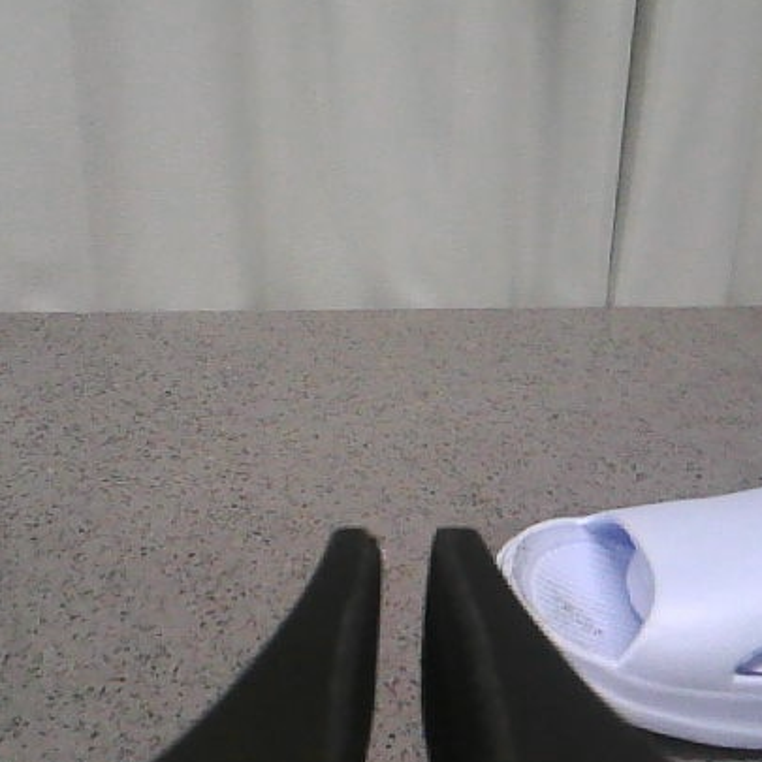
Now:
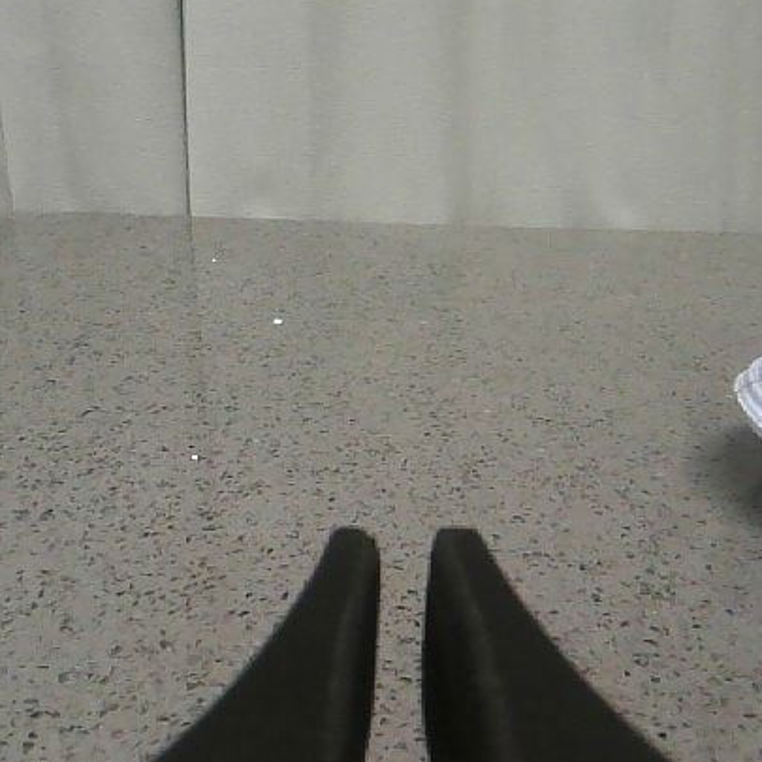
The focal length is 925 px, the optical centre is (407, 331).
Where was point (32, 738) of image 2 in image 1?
out of view
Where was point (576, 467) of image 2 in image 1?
hidden
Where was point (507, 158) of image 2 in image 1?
[300, 245]
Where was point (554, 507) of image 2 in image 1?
hidden
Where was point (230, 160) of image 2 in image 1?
[3, 255]
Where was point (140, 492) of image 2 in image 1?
out of view
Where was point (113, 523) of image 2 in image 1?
out of view
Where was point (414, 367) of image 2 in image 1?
[197, 526]
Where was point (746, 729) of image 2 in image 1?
out of view
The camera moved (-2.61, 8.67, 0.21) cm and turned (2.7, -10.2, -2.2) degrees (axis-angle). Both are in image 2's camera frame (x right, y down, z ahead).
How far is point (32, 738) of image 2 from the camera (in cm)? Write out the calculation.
Same point in image 1: out of view, so can't triangulate
Depth: about 21.3 cm
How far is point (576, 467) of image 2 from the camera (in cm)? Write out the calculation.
Same point in image 1: hidden, so can't triangulate
Depth: about 33.5 cm
